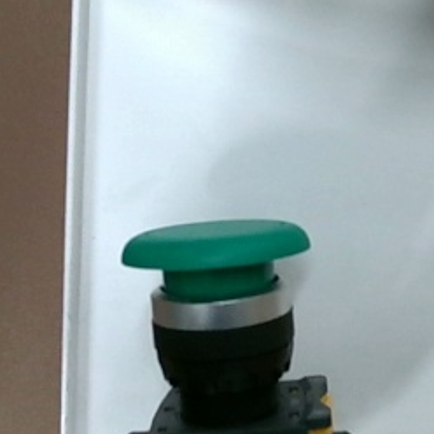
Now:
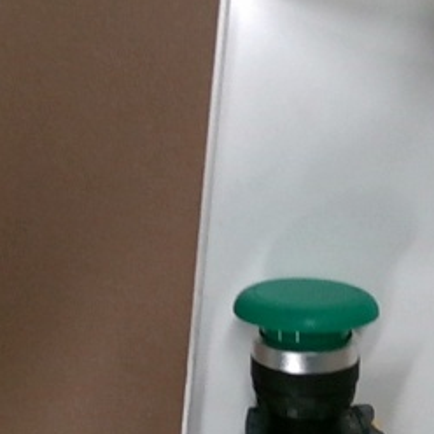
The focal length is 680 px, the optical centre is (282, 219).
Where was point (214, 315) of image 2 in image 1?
[93, 336]
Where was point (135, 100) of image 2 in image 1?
[37, 92]
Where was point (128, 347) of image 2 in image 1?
[46, 354]
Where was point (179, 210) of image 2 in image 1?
hidden
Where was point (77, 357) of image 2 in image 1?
out of view
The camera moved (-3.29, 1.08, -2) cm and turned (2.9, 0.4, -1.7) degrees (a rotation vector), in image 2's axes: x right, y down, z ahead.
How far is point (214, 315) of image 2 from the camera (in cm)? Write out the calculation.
Match in image 1: (93, 336)
Lens distortion: small
Corrected for the turn = (93, 336) rotated by (-2.9, -0.4, 1.7) degrees = (82, 366)
Disparity in x = 82 - 214 = -132 px
Pixels from centre = 82 - 282 = -200 px
Depth = (focal length * move right - pixels from centre * move ahead) / disparity = (680 * (-3.29) - (-200) * (-2)) / (-132) = (-2237.2 - 400) / (-132) = -2637.2 / (-132) = 20.0 cm
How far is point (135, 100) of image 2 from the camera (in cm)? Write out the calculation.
Match in image 1: (37, 92)
Lens distortion: small
Corrected for the turn = (37, 92) rotated by (-2.9, -0.4, 1.7) degrees = (37, 120)
Disparity in x = 37 - 135 = -98 px
Pixels from centre = 37 - 282 = -245 px
Depth = (focal length * move right - pixels from centre * move ahead) / disparity = (680 * (-3.29) - (-245) * (-2)) / (-98) = (-2237.2 - 490) / (-98) = -2727.2 / (-98) = 27.8 cm
